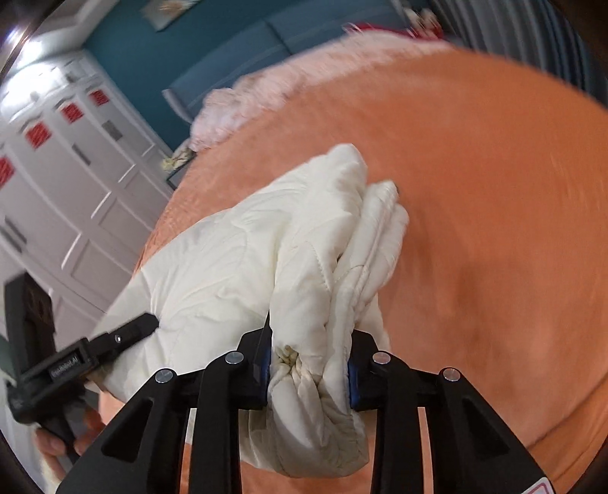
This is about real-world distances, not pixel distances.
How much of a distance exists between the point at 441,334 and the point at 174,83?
2129 millimetres

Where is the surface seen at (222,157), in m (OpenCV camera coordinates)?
(-0.357, -0.431, 0.922)

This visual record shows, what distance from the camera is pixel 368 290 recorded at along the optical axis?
4.18 inches

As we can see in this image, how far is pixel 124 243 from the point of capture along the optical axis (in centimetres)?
121.3

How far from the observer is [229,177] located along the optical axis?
703mm

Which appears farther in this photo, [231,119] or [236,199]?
[231,119]

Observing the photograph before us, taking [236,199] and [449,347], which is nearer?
[449,347]

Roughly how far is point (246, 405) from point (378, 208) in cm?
11.4

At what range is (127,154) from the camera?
1359 millimetres

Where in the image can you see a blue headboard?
[236, 57]

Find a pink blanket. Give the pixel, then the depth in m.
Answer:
[247,103], 1.109 m

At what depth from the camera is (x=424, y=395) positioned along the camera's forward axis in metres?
0.062

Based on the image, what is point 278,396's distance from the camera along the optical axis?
70 millimetres

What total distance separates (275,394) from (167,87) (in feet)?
7.160

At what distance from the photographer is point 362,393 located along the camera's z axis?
66 millimetres

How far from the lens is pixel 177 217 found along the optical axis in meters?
0.746

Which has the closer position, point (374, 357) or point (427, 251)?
point (374, 357)

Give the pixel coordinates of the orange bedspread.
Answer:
(475,190)

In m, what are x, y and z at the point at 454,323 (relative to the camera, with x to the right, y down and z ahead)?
(0.136, 0.060, 0.178)

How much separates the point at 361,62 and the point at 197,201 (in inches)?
43.65
